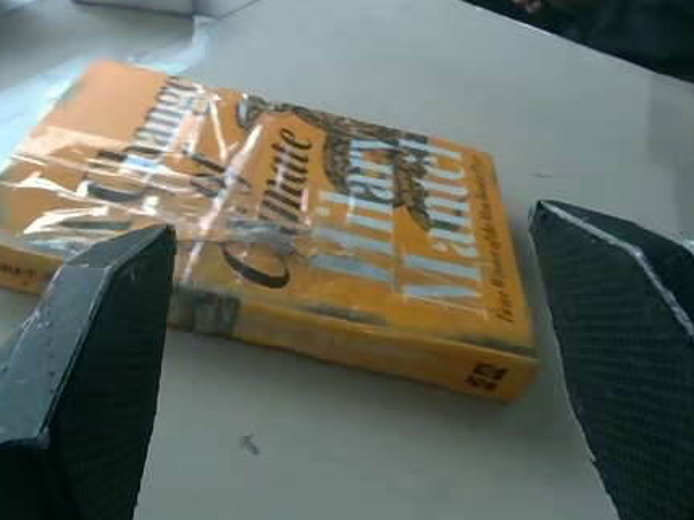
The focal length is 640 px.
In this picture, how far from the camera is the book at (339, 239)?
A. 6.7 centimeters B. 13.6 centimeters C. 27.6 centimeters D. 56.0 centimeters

C

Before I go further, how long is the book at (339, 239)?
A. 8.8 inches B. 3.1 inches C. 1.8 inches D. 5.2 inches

A

